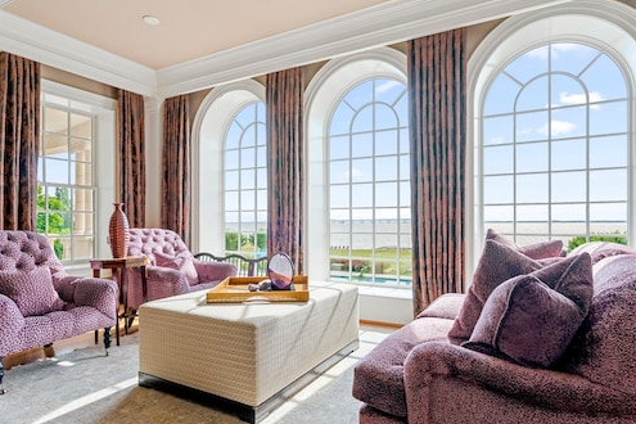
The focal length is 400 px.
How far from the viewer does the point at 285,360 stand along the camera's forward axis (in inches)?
87.2

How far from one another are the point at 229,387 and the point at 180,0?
330cm

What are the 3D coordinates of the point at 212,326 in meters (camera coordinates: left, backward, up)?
(0.55, -2.12, -0.61)

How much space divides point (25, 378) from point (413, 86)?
3741 millimetres

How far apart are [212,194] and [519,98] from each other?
395 centimetres

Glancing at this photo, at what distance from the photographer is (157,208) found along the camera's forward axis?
5569 millimetres

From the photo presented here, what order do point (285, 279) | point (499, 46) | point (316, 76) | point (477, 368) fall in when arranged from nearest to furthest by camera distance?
point (477, 368)
point (285, 279)
point (499, 46)
point (316, 76)

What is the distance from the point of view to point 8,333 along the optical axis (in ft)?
7.90

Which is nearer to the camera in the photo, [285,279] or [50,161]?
[285,279]

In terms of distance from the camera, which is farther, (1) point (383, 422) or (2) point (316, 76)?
(2) point (316, 76)

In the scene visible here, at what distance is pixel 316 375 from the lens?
2.54m

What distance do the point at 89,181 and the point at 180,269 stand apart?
82.8 inches

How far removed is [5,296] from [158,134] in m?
3.35

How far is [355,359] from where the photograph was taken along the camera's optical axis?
2.88m

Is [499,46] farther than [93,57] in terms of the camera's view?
No

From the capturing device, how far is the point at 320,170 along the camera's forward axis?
4684 millimetres

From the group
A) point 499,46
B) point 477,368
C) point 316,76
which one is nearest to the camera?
point 477,368

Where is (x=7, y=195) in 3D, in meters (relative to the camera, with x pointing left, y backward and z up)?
(3.06, -4.03, 0.16)

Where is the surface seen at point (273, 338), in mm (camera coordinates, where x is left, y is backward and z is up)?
(233, -2097, -664)

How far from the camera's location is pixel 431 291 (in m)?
3.57

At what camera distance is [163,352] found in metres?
2.32

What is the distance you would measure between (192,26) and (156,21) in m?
0.34

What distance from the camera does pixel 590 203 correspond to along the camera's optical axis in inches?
132
